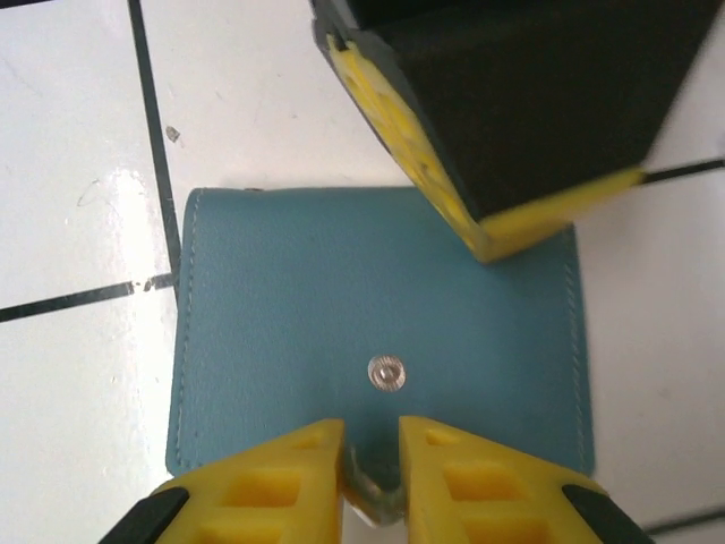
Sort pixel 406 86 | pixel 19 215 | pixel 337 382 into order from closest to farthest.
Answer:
1. pixel 406 86
2. pixel 337 382
3. pixel 19 215

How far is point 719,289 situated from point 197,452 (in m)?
0.157

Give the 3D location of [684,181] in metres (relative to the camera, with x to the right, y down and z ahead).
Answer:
(0.102, -0.030, 0.140)

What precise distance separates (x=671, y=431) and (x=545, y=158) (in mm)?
102

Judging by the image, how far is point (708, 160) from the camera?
14.1 cm

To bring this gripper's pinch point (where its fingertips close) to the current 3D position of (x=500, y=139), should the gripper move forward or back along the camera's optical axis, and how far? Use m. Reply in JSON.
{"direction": "back", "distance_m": 0.021}

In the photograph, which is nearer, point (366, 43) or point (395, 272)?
point (366, 43)

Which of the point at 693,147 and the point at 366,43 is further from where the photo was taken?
the point at 693,147

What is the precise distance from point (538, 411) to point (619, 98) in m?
0.076

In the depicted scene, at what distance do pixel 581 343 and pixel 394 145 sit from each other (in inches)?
2.82

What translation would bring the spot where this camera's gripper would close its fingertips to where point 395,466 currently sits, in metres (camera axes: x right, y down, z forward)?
(0.006, 0.011, 0.014)

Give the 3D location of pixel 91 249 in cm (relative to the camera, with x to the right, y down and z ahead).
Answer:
(-8.1, -0.8, 13.2)

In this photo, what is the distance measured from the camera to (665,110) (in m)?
0.077

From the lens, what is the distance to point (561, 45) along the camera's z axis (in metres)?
0.066

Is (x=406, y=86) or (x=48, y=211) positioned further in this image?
(x=48, y=211)

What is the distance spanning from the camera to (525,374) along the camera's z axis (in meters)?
0.115

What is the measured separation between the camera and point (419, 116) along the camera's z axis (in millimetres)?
68

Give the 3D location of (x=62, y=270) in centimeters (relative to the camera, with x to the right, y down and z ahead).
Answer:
(-8.9, -0.2, 13.1)

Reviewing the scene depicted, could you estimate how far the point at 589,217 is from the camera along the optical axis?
13.7cm

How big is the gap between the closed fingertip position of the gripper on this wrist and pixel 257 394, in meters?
0.033

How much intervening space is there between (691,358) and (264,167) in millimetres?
141

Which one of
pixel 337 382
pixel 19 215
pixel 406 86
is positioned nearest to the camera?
pixel 406 86

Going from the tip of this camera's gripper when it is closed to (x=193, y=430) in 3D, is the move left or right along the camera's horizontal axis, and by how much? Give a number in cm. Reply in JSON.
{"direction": "left", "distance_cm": 4.4}

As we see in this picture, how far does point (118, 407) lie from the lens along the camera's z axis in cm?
12.6

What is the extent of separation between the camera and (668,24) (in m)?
0.068

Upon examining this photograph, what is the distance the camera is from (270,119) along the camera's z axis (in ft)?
0.456

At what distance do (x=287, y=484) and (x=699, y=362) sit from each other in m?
0.128
